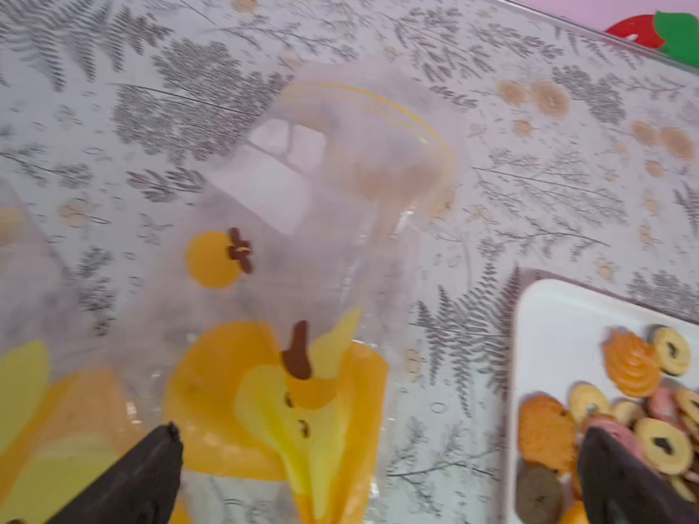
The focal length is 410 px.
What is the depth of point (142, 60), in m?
0.297
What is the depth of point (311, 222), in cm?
27.3
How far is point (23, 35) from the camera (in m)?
0.283
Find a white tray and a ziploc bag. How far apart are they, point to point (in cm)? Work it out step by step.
White tray: at (566, 315), depth ~ 28.4 cm
Ziploc bag: at (303, 310), depth ~ 24.6 cm
Difference in the image plane ~ 17.6 cm
Depth difference = 28.4 - 24.6 = 3.8 cm
Distance = sqrt(difference in the image plane**2 + depth difference**2) = sqrt(17.6**2 + 3.8**2) = 18.0 cm
